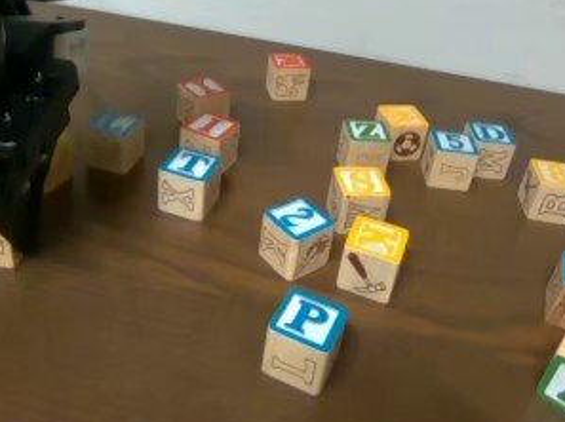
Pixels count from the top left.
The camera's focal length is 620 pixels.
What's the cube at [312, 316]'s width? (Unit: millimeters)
31 millimeters
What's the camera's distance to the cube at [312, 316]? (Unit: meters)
0.278 meters
